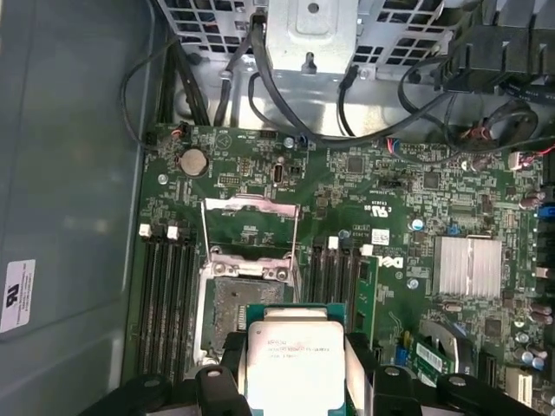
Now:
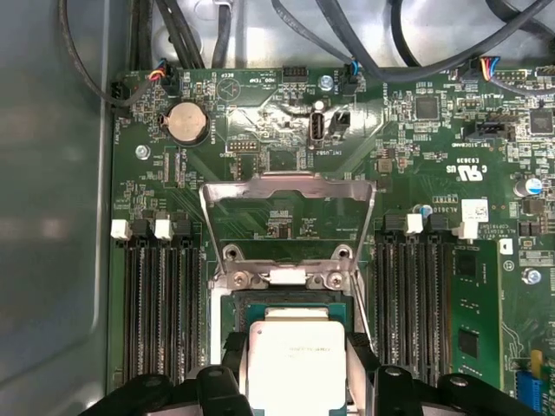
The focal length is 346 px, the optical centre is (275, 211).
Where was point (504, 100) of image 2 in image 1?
[407, 164]
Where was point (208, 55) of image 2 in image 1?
[212, 114]
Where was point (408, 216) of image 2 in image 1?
[330, 237]
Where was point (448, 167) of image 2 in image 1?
[365, 206]
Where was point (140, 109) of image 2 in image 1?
[163, 149]
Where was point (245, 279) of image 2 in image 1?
[223, 269]
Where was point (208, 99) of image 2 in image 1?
[209, 146]
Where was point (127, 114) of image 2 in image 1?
[154, 153]
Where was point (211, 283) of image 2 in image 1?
[201, 270]
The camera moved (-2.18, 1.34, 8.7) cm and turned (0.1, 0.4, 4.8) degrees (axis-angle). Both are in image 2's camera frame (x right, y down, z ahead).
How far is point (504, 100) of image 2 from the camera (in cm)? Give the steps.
Match in image 1: (407, 164)
Lens distortion: small
With the camera's turn undone = (407, 164) rotated by (-0.1, -0.4, -4.8) degrees = (400, 154)
Shift in x = 400 - 504 = -104 px
Pixels from centre = 400 - 275 = 125 px
Depth = (focal length * move right - pixels from centre * move ahead) / shift = (346 * (-2.18) - 125 * 8.7) / (-104) = (-754.28 - 1087.5) / (-104) = -1841.78 / (-104) = 17.7 cm
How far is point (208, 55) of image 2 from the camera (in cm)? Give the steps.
Match in image 1: (212, 114)
Lens distortion: small
With the camera's turn undone = (212, 114) rotated by (-0.1, -0.4, -4.8) degrees = (202, 120)
Shift in y = 120 - 55 = 65 px
Pixels from centre = 120 - 211 = -91 px
Depth = (focal length * move down - pixels from centre * move ahead) / shift = (346 * 1.34 - (-91) * 8.7) / 65 = (463.64 - (-791.7)) / 65 = 1255.34 / 65 = 19.3 cm
